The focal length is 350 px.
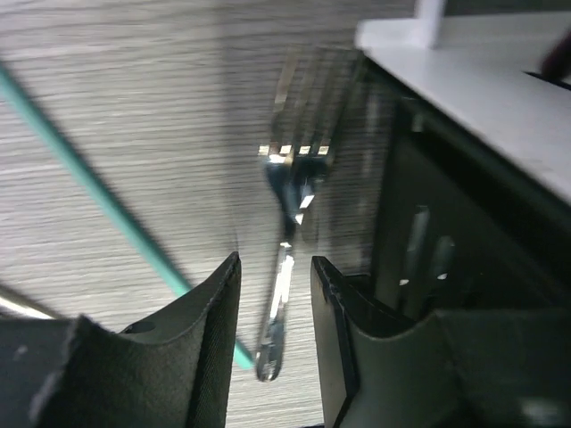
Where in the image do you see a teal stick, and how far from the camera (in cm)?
(89,187), 12.8 cm

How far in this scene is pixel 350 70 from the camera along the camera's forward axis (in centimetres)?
11.4

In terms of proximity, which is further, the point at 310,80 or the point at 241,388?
the point at 241,388

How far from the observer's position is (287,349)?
20.1 cm

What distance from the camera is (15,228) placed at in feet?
0.438

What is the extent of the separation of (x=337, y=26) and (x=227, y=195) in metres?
0.070

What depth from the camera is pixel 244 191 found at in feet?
0.448

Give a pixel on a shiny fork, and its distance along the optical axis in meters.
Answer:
(290,205), 0.143 meters

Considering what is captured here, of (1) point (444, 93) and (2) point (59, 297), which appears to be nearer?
(1) point (444, 93)

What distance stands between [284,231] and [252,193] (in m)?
0.024

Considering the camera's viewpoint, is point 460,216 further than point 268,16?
No

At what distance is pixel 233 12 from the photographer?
3.98 inches

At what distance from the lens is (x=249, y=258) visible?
0.157m

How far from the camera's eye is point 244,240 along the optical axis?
0.151 m

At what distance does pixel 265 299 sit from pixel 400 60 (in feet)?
0.402

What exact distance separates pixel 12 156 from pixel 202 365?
0.103m

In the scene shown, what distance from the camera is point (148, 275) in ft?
0.512

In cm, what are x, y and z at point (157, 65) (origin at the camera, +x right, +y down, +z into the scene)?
(-4.0, -4.6, 10.7)

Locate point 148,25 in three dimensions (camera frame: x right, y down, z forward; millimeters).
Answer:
(-40, -55, 100)
